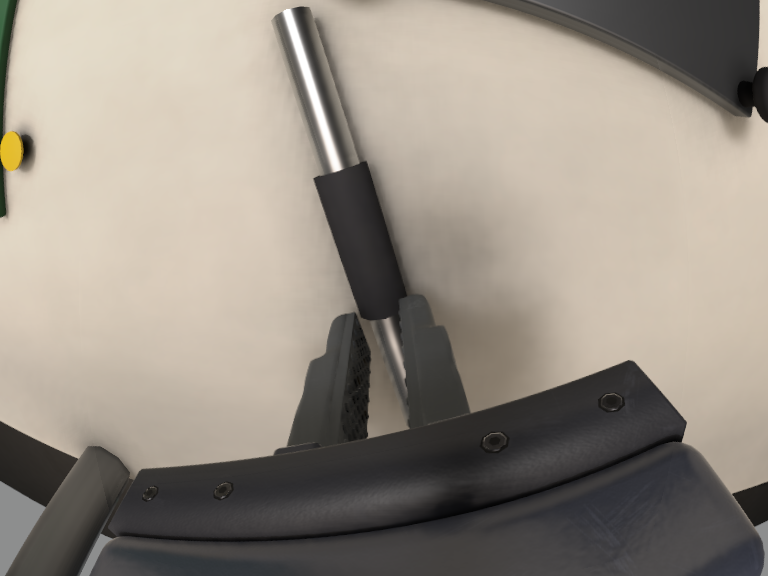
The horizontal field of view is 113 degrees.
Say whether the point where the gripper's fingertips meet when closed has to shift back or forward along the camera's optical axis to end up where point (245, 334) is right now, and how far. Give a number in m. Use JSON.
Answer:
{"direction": "forward", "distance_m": 0.026}

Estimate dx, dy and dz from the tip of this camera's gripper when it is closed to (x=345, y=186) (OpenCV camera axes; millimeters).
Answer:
(-14, -51, -21)

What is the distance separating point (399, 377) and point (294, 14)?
154mm

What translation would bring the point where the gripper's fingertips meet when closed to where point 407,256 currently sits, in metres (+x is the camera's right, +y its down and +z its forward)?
(0.010, -0.029, 0.011)

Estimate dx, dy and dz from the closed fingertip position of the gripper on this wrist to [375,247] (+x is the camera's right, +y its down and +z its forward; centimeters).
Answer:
(-0.3, -3.0, -1.1)

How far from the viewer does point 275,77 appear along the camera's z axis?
136 millimetres

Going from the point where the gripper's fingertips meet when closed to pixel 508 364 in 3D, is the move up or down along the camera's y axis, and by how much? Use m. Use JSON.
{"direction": "down", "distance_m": 0.024}

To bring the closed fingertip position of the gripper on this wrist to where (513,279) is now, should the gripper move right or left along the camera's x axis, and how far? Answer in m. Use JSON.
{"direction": "right", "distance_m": 0.059}

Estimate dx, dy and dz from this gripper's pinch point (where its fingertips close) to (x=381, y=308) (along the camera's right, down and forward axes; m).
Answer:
(-0.001, -0.007, -0.003)

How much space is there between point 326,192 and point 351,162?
1.4cm

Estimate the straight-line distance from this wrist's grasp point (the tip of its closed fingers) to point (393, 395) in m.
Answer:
0.058

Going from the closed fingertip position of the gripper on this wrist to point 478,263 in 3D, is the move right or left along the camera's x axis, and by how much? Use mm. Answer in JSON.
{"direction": "right", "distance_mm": 42}

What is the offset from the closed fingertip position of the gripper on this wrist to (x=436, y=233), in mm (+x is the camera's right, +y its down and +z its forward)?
(22, -38, 7)

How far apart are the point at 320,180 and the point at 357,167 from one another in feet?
0.047

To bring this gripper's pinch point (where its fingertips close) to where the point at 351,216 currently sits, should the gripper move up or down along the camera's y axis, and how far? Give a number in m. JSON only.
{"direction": "up", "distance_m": 0.041}

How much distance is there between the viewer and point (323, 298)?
0.571 ft

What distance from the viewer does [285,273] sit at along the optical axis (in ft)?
0.554

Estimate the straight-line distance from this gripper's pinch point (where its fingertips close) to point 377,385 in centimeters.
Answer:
5.1

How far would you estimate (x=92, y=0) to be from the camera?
0.112m

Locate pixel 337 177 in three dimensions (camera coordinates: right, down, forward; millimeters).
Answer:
(-16, -39, 133)
